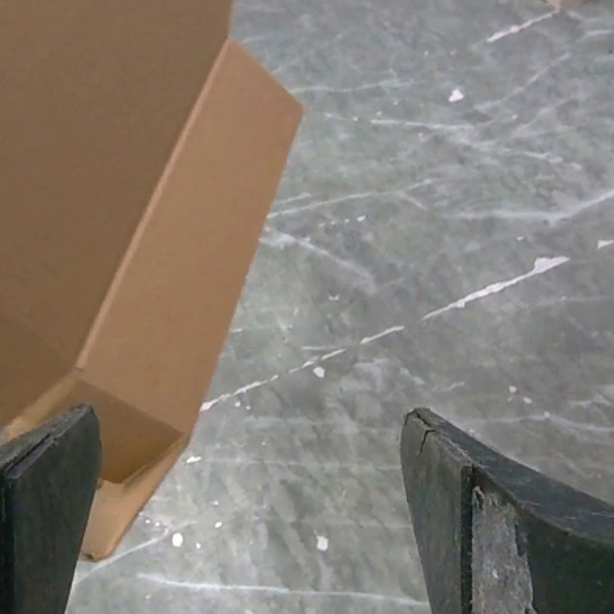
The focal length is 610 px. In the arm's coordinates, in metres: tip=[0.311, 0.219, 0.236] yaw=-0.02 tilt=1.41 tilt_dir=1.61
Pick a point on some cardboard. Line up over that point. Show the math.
Cardboard: at (55, 151)
Going straight down, the gripper lands at: (397, 572)
Error right in the image ≈ -0.057 m
Error up in the image ≈ 0.080 m
Image right, in the arm's axes = (cos(yaw), sin(yaw)) = (cos(-0.02), sin(-0.02)) = (1.000, -0.020)
Image up, in the arm's axes = (-sin(yaw), cos(yaw)) = (0.020, 1.000)
Move = error right · image right + error up · image up = -0.057 · (1.000, -0.020) + 0.080 · (0.020, 1.000) = (-0.055, 0.081) m
New position = tip + move = (0.311, 0.219) + (-0.055, 0.081) = (0.256, 0.300) m
Distance to move = √((-0.055)² + 0.081²) = 0.098 m
Already lined up (within 0.02 m)? 0.098 ≥ 0.02, so no
